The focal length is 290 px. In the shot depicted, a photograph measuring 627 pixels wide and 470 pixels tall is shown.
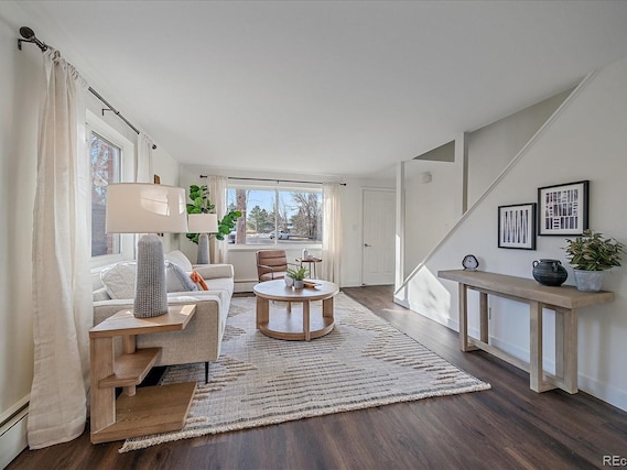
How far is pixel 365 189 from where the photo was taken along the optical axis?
19.3ft

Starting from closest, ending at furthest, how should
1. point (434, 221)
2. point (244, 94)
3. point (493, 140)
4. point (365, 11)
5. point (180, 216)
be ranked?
point (365, 11) < point (180, 216) < point (244, 94) < point (493, 140) < point (434, 221)

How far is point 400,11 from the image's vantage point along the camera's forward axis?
1.44m

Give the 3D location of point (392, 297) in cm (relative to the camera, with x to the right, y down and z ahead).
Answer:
(134, 105, 480)

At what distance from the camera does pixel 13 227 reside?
1497 mm

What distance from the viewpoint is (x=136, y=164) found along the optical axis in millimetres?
3064

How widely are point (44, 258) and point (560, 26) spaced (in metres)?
3.00

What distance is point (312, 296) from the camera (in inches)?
112

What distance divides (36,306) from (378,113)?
2.80 meters

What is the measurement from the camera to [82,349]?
5.61ft

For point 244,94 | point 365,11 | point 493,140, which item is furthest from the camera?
point 493,140

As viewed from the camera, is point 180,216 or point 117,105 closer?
point 180,216

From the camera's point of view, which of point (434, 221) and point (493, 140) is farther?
point (434, 221)

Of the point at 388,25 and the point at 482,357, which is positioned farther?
the point at 482,357

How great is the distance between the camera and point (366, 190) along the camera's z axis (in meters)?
5.90

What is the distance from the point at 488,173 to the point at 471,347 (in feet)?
6.69

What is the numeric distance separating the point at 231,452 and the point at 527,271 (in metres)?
2.55

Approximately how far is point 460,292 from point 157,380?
2669 millimetres

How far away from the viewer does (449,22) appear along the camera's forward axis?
151cm

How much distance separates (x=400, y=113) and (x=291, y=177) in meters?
3.04

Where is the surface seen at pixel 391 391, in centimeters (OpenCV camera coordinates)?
(55, 109, 200)

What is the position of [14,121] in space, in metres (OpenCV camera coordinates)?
(-1.49, -0.57, 1.49)

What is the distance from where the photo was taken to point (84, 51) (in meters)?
1.85
